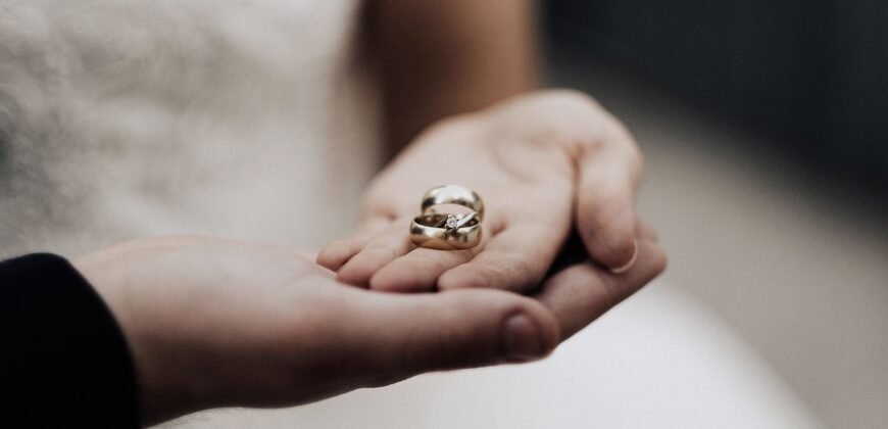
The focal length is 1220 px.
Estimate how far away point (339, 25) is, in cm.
48.4
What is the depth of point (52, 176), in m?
0.41
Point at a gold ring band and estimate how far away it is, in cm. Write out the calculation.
Position in the image: (444, 235)
Edge pixels: (410, 230), (481, 236)
Size in the image = sqrt((481 - 410)**2 + (236 - 230)**2) = 71 px
True size ~ 2.1 cm
Distance = focal length * true size / size in the image = 1220 * 2.1 / 71 = 36.1 cm
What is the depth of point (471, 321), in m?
0.31
